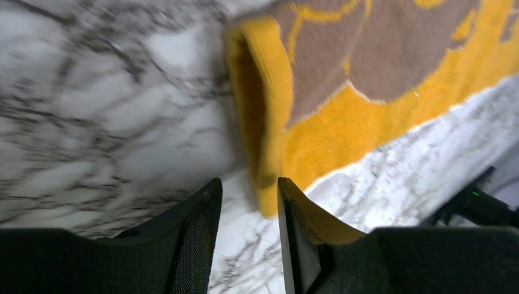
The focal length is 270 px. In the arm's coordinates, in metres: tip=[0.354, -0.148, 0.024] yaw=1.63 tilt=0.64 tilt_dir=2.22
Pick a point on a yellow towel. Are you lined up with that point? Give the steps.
Yellow towel: pixel (350, 68)
Spot straight below the gripper: (239, 173)
Error right in the picture ≈ 0.069 m
Error up in the picture ≈ 0.055 m
Picture right, in the arm's axes = (cos(yaw), sin(yaw)) = (cos(1.63), sin(1.63)) = (-0.059, 0.998)
Picture up, in the arm's axes = (-sin(yaw), cos(yaw)) = (-0.998, -0.059)
Move = error right × picture right + error up × picture up = 0.069 × (-0.059, 0.998) + 0.055 × (-0.998, -0.059) = (-0.059, 0.066) m
Target = tip + move = (0.354, -0.148) + (-0.059, 0.066) = (0.295, -0.082) m
Length of the move = √((-0.059)² + 0.066²) = 0.089 m
Lined up (within 0.02 m)? 0.089 ≥ 0.02, so no
